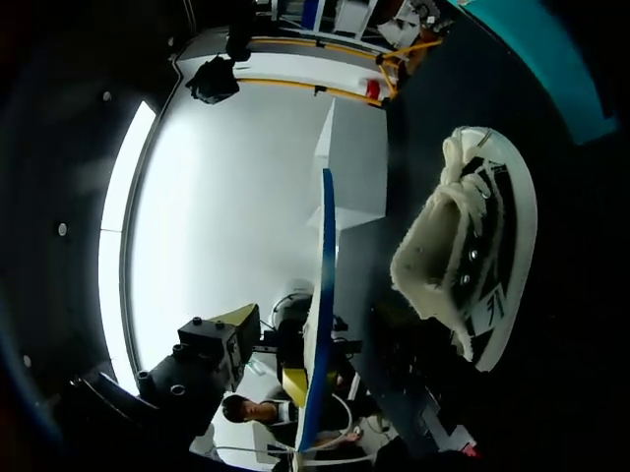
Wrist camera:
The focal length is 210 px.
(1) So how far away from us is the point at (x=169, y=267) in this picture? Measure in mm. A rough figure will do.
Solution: 1471 millimeters
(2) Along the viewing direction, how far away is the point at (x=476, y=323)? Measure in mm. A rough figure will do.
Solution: 109 millimeters
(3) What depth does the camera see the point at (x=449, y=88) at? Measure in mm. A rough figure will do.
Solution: 212 millimeters
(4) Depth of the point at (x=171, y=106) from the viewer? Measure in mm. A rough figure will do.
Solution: 1558 millimeters
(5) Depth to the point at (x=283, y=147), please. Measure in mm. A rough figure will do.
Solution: 1674 millimeters
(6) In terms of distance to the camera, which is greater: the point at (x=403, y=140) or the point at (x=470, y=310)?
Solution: the point at (x=403, y=140)
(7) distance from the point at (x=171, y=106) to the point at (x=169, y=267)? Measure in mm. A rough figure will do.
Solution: 1739 millimeters
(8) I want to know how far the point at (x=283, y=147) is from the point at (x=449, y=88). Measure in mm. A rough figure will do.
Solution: 1627 millimeters
